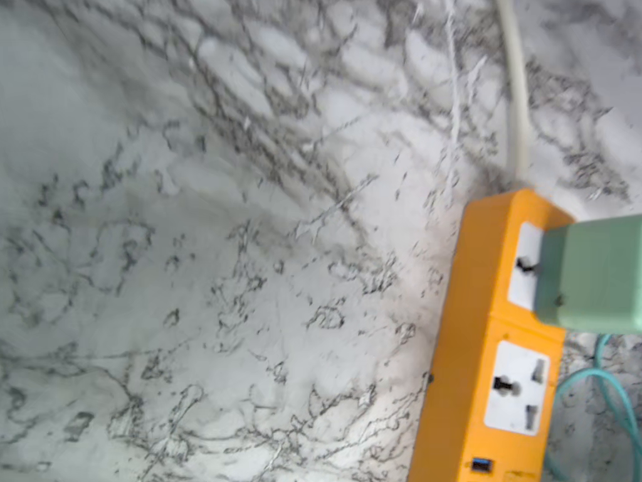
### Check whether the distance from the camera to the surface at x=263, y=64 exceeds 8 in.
No.

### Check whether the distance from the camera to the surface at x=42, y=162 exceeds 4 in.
Yes.

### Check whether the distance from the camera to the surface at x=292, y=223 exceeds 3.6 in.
Yes.

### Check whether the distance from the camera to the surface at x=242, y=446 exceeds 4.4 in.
Yes.

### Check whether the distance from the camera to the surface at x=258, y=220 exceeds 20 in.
No.

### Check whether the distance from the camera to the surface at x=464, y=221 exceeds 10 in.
No.

